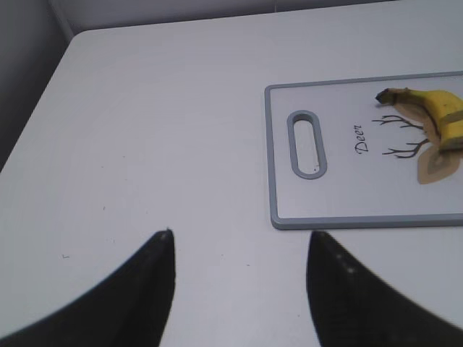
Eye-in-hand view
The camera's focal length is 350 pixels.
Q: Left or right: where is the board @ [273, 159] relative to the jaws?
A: Pretty sure it's right.
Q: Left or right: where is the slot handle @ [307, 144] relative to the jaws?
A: Pretty sure it's right.
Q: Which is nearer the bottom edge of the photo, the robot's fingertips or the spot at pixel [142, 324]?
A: The spot at pixel [142, 324] is nearer the bottom of the photo than the robot's fingertips.
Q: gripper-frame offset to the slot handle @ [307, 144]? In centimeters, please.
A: Shift 8.6 cm to the right, 5.8 cm down and 31.4 cm forward.
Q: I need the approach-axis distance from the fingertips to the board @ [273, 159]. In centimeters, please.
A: I'd say 29.5 cm.
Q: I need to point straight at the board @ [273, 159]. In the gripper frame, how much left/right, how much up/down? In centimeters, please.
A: The sideways and vertical offset from the gripper's axis to the board @ [273, 159] is 4.4 cm to the right and 7.1 cm down.
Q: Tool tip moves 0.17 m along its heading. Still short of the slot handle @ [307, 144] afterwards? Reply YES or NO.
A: YES
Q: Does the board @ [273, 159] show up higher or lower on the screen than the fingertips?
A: In the image, the board @ [273, 159] appears higher than the fingertips.
